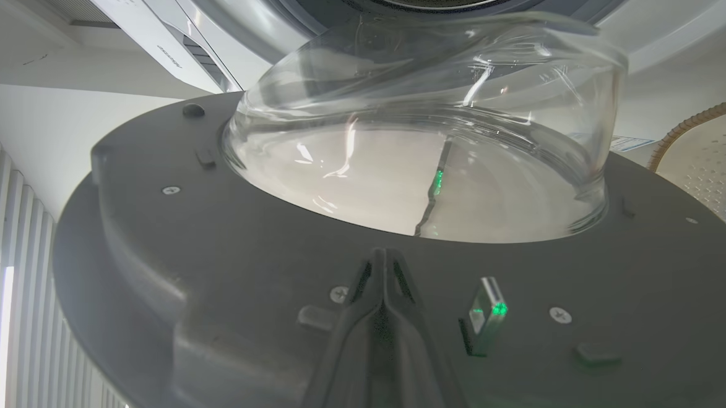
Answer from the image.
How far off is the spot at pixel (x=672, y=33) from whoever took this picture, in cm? 25.8
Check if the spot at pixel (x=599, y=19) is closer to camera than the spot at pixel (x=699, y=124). Yes.
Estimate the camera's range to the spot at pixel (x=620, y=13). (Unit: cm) 25.8
